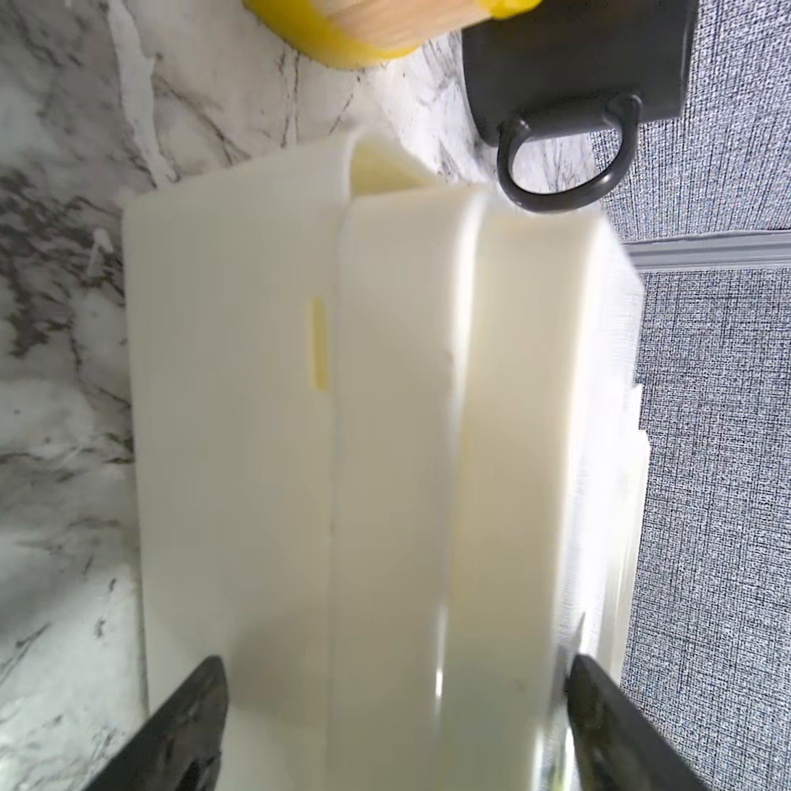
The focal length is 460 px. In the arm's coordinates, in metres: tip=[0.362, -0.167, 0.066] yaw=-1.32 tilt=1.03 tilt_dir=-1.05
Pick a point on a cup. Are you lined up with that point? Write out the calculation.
Cup: at (566, 65)
Going straight down, the gripper lands at: (385, 678)
Offset right in the image ≈ 0.179 m
Offset up in the image ≈ 0.169 m
Image right, in the arm's axes = (cos(yaw), sin(yaw)) = (cos(-1.32), sin(-1.32)) = (0.248, -0.969)
Image up, in the arm's axes = (-sin(yaw), cos(yaw)) = (0.969, 0.248)
Move = offset right · image right + offset up · image up = 0.179 · (0.248, -0.969) + 0.169 · (0.969, 0.248) = (0.208, -0.132) m
Target = tip + move = (0.362, -0.167) + (0.208, -0.132) = (0.570, -0.299) m
Length of the move = √(0.208² + (-0.132)²) = 0.246 m
Lined up (within 0.02 m)? 0.246 ≥ 0.02, so no
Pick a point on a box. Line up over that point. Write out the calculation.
Box: at (388, 425)
Going straight down, the gripper lands at: (385, 678)
Offset right in the image ≈ -0.010 m
Offset up in the image ≈ 0.054 m
Image right, in the arm's axes = (cos(yaw), sin(yaw)) = (cos(-1.32), sin(-1.32)) = (0.248, -0.969)
Image up, in the arm's axes = (-sin(yaw), cos(yaw)) = (0.969, 0.248)
Move = offset right · image right + offset up · image up = -0.010 · (0.248, -0.969) + 0.054 · (0.969, 0.248) = (0.050, 0.023) m
Target = tip + move = (0.362, -0.167) + (0.050, 0.023) = (0.412, -0.144) m
Length of the move = √(0.050² + 0.023²) = 0.055 m
Already lined up (within 0.02 m)? 0.055 ≥ 0.02, so no
